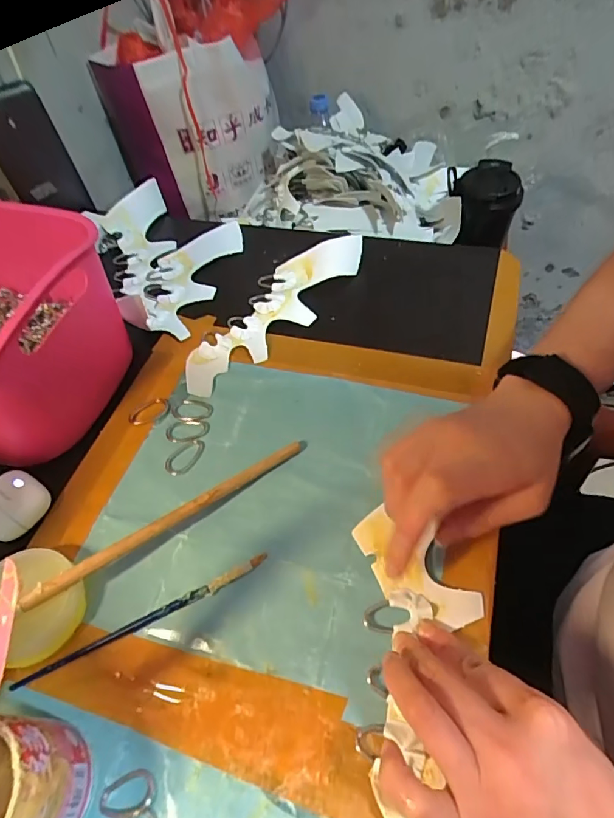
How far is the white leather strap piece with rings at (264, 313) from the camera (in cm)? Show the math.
Opposite edges: (193, 395), (355, 235)
Physical size across the line of sight ≈ 22.1 cm
Size in the image = √((355 - 193)² + (395 - 235)²) = 228 px
Focal length ≈ 470 px
Distance from the camera = focal length × physical size / size in the image = 470 × 22.1 / 228 = 45.6 cm
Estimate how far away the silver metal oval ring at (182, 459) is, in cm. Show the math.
Opposite edges: (200, 438), (170, 474)
Physical size across the line of sight ≈ 3.7 cm
Size in the image = √((200 - 170)² + (474 - 438)²) = 47 px
Distance from the camera = focal length × physical size / size in the image = 470 × 3.7 / 47 = 37.0 cm
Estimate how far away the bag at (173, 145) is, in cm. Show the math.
Opposite edges: (106, 116), (278, 116)
Physical size across the line of sight ≈ 26.8 cm
Size in the image = 278 - 106 = 172 px
Distance from the camera = focal length × physical size / size in the image = 470 × 26.8 / 172 = 73.2 cm
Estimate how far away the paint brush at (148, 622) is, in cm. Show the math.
Opposite edges: (12, 691), (265, 558)
Physical size across the line of sight ≈ 18.2 cm
Size in the image = √((265 - 12)² + (691 - 558)²) = 286 px
Distance from the camera = focal length × physical size / size in the image = 470 × 18.2 / 286 = 29.9 cm
